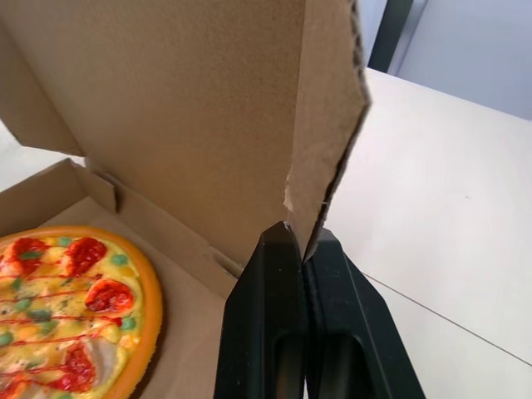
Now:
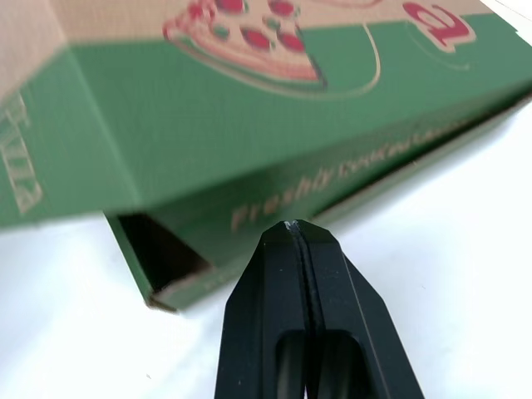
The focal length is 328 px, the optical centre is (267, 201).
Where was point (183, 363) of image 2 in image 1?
out of view
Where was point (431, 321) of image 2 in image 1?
out of view
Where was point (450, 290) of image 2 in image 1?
out of view
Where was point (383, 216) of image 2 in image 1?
out of view
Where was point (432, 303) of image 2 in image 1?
out of view
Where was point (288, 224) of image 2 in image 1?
on the gripper
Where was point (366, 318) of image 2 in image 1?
on the gripper
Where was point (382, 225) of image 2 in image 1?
out of view
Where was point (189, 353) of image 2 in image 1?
out of view
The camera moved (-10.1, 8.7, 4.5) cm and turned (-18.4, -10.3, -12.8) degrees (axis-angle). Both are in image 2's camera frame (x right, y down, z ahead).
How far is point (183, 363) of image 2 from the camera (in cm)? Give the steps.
Same point in image 1: out of view, so can't triangulate
Depth by eye ≈ 13.5 cm
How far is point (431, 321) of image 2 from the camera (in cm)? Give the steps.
Same point in image 1: out of view, so can't triangulate
Depth by eye ≈ 14.4 cm
